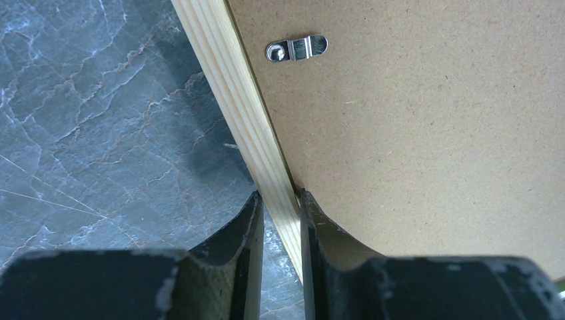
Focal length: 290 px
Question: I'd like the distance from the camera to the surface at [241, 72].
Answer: Its depth is about 4.6 in.

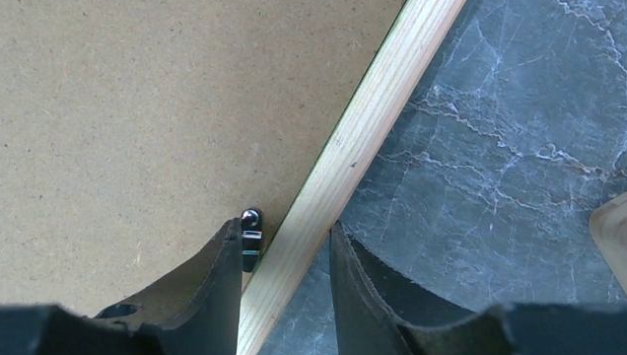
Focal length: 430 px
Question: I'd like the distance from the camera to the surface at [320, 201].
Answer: Its depth is about 5.7 in.

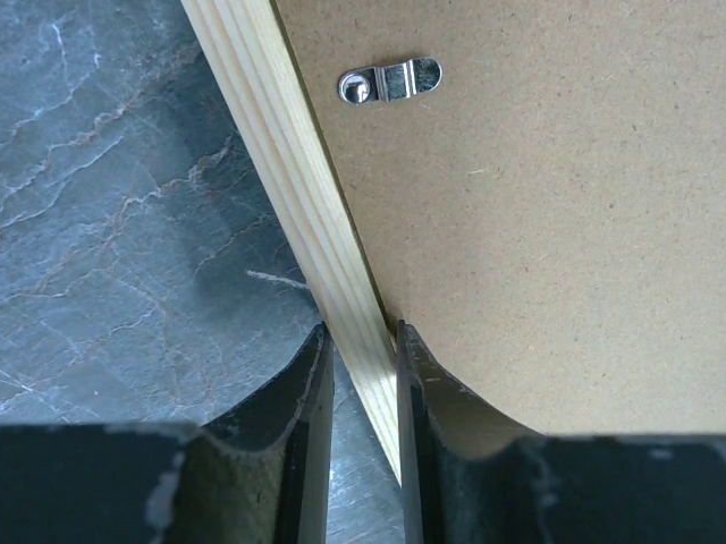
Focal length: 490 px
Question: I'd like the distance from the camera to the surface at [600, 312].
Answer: Its depth is about 6.9 in.

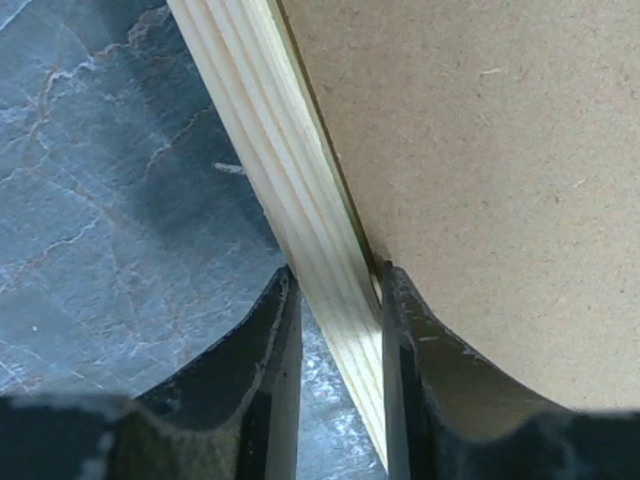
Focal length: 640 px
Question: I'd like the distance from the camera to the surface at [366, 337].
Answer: Its depth is about 6.4 in.

